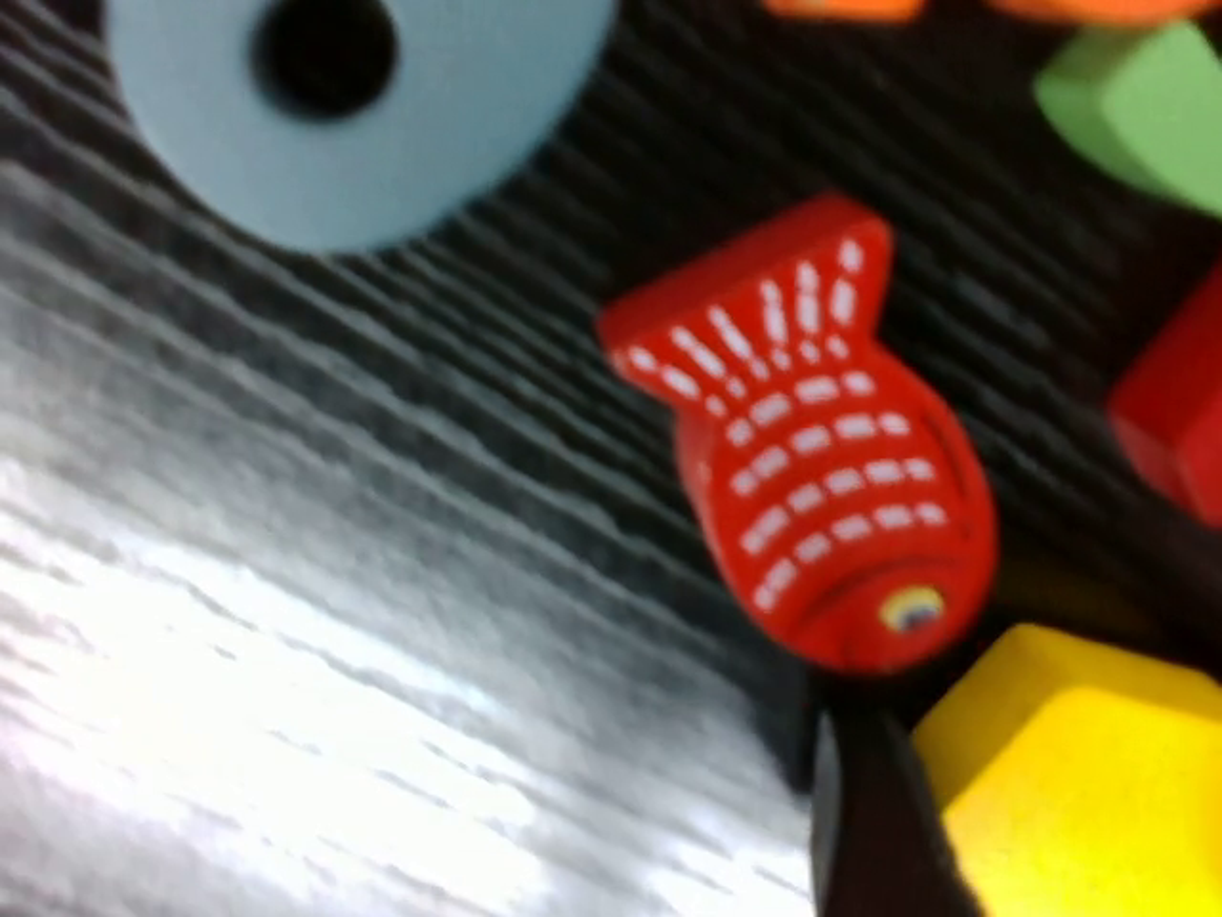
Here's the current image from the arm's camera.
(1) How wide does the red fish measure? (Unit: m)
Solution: Around 0.021 m
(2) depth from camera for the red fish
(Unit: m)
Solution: Around 0.094 m
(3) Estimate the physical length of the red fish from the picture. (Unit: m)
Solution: Around 0.039 m
